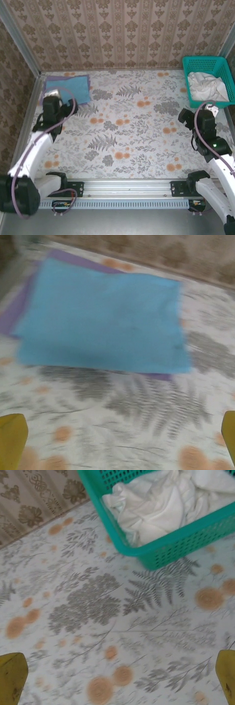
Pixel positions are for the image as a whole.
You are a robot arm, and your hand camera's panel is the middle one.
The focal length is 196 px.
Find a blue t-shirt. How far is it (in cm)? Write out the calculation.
Position in the image: (103, 322)
Opposite edges: (25, 310), (180, 322)
Span in pixels = √((180 - 25)² + (322 - 310)²) = 155 px
True span ≈ 25.0 cm
Distance = focal length × true span / span in pixels = 196 × 25.0 / 155 = 31.6 cm
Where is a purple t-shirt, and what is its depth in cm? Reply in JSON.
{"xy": [12, 313], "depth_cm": 30.8}
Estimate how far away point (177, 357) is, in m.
0.294
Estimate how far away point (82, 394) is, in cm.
28.1
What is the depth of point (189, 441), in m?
0.269
